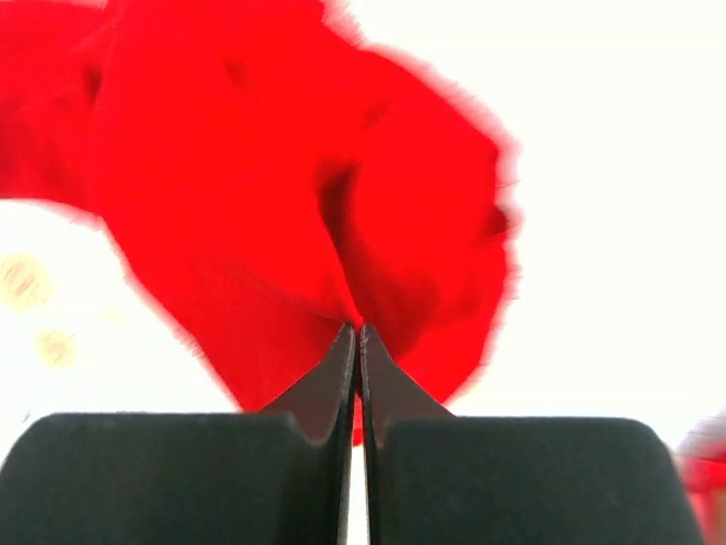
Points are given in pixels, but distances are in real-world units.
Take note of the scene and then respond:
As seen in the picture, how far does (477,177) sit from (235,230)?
0.460ft

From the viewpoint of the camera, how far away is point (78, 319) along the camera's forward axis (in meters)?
0.265

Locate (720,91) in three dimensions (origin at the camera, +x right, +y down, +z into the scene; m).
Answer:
(0.228, -0.115, 0.294)

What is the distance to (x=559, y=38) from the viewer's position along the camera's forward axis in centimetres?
27.8

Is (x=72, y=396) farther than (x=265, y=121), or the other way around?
(x=72, y=396)

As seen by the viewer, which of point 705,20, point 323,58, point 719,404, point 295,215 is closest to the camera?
point 295,215

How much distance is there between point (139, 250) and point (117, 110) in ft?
0.208

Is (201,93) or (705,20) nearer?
(201,93)

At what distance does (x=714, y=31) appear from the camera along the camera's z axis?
0.289 m

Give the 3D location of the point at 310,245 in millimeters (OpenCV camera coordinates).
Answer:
(-22, -11, 199)

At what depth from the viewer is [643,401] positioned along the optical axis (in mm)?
312

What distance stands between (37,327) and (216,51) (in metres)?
0.184

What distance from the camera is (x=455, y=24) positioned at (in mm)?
270

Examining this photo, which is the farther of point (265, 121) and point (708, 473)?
point (708, 473)

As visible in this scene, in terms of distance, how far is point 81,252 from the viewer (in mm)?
261

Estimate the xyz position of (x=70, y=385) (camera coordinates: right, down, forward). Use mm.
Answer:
(-170, 66, 268)

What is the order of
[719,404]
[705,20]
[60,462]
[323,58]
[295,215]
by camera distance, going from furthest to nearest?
[719,404] → [705,20] → [323,58] → [295,215] → [60,462]

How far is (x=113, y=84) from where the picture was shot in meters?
0.207

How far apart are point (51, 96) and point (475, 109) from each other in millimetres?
224

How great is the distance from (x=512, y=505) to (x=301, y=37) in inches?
9.58

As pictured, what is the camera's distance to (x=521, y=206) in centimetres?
28.7

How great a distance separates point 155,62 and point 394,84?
118mm

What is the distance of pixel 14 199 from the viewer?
249mm
